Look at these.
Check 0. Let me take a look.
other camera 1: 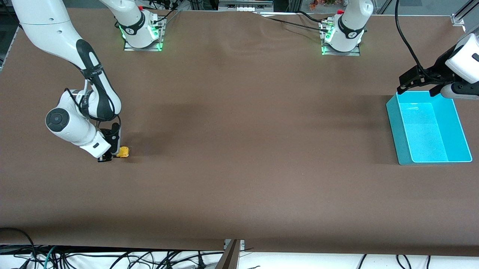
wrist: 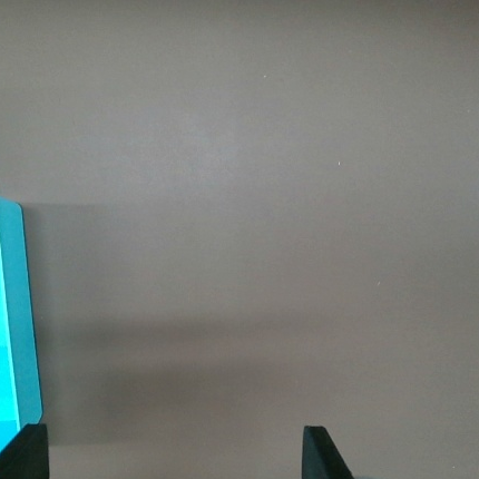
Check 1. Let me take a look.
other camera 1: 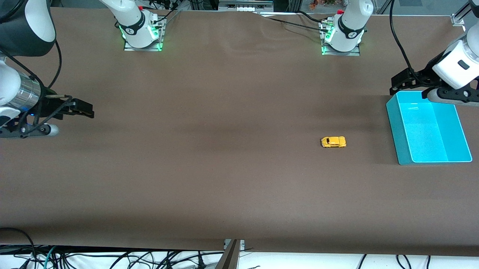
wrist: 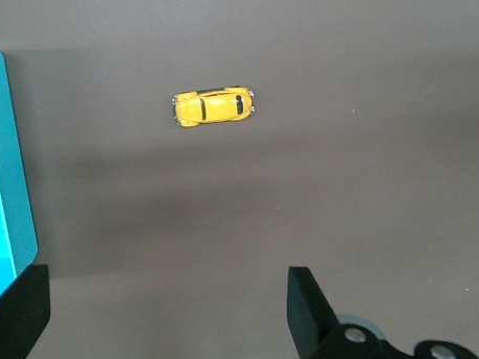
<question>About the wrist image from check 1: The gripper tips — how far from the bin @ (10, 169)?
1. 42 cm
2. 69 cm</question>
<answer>1.</answer>
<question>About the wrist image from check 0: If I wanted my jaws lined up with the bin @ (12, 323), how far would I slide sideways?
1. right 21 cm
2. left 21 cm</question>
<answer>2.</answer>
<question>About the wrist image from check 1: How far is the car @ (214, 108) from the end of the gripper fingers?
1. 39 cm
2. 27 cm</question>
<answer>1.</answer>
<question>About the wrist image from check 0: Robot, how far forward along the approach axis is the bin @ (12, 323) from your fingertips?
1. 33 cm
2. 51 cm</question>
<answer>1.</answer>
